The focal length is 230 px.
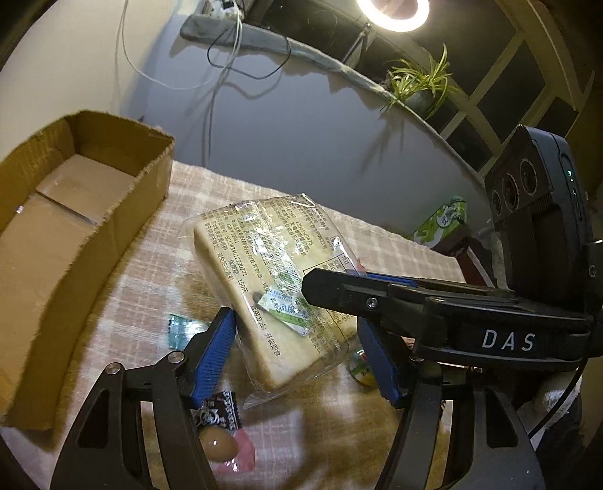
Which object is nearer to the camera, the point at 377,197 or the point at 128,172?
the point at 128,172

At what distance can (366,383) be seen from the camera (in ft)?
0.590

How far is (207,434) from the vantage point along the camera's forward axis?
0.318 ft

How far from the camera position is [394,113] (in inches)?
22.15

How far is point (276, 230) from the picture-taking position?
0.138 m

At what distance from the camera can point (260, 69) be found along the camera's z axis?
1.471 ft

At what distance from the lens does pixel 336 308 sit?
0.105 meters

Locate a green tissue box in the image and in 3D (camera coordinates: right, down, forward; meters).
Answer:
(441, 226), at (0.599, -0.095, 0.826)

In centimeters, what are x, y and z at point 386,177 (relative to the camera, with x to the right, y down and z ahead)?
(31.6, -25.3, 74.7)

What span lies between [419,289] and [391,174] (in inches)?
30.17

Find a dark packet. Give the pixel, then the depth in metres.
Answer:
(222, 411), 0.116 metres

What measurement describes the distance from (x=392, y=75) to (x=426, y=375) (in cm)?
69.3

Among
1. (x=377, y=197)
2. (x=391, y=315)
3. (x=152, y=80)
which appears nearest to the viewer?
(x=391, y=315)

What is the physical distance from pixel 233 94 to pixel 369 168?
482mm

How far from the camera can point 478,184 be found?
0.767 metres

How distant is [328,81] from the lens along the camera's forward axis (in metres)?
0.489

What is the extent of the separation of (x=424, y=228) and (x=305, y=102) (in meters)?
0.715

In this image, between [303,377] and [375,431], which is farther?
[375,431]

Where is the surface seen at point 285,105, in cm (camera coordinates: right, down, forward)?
(-3.1, -38.7, 53.6)

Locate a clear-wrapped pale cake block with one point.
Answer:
[271,287]

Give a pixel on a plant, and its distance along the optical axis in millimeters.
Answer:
(422, 87), 476 millimeters

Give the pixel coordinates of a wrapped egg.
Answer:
[219,445]
